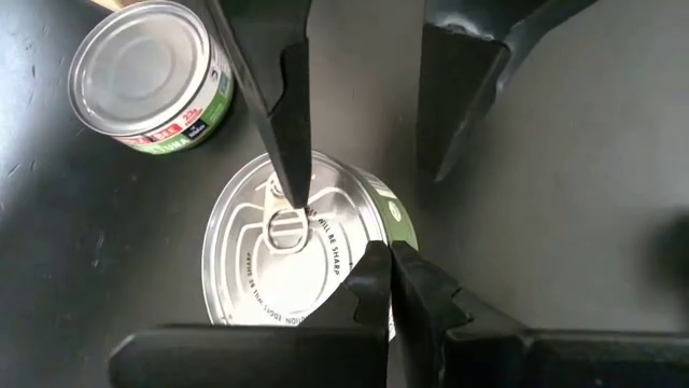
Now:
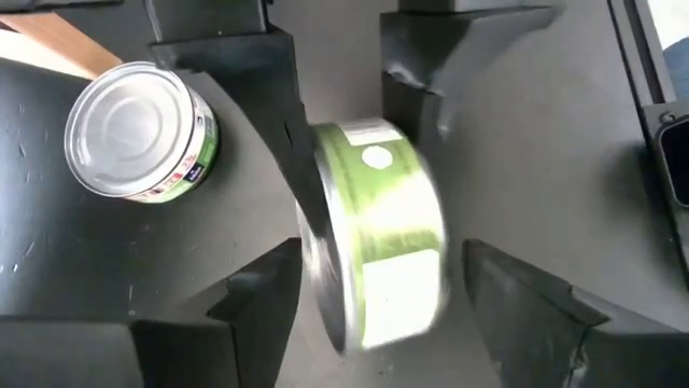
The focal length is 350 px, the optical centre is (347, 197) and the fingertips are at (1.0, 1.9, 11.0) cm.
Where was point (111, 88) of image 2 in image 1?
[133, 22]
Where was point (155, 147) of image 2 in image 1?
[160, 92]
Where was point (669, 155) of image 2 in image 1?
out of view
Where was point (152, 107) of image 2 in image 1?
[168, 50]
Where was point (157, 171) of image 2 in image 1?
[155, 118]
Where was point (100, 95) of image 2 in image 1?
[120, 26]
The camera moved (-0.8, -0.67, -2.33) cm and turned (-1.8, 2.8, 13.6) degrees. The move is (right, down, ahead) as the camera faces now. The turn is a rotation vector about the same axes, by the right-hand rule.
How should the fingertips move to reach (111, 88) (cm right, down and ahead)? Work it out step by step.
Same point in image 1: (133, 22)
Lens distortion: small
Corrected for the turn = (133, 22) rotated by (1.8, -2.8, -13.6) degrees = (67, 62)
Shift in x = 67 - 111 = -44 px
Pixels from centre = 67 - 347 = -280 px
Depth = (focal length * move right - pixels from centre * move ahead) / shift = (350 * (-0.8) - (-280) * (-2.33)) / (-44) = (-280 - 652.4) / (-44) = -932.4 / (-44) = 21.2 cm
Right of the camera: about -14.5 cm
Down from the camera: about -6.6 cm
From the fingertips = (right, down, depth) - fingertips = (-14.5, -6.6, 21.2) - (1.0, 1.9, 11.0) = (-15.5, -8.5, 10.2) cm
Would the fingertips close on that exact spot? no
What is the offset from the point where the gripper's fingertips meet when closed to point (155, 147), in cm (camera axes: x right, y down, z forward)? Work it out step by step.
Same point in image 1: (160, 92)
Lens distortion: small
Corrected for the turn = (160, 92) rotated by (1.8, -2.8, -13.6) degrees = (114, 128)
Shift in x = 114 - 155 = -41 px
Pixels from centre = 114 - 347 = -233 px
Depth = (focal length * move right - pixels from centre * move ahead) / shift = (350 * (-0.8) - (-233) * (-2.33)) / (-41) = (-280 - 542.89) / (-41) = -822.89 / (-41) = 20.1 cm
Right of the camera = (x - centre x) * depth / focal length = (155 - 347) * 20.1 / 350 = -11.0 cm
Down from the camera = (y - centre y) * depth / focal length = (147 - 197) * 20.1 / 350 = -2.9 cm
From the fingertips = (right, down, depth) - fingertips = (-11.0, -2.9, 20.1) - (1.0, 1.9, 11.0) = (-12.0, -4.8, 9.1) cm
Would the fingertips close on that exact spot? no
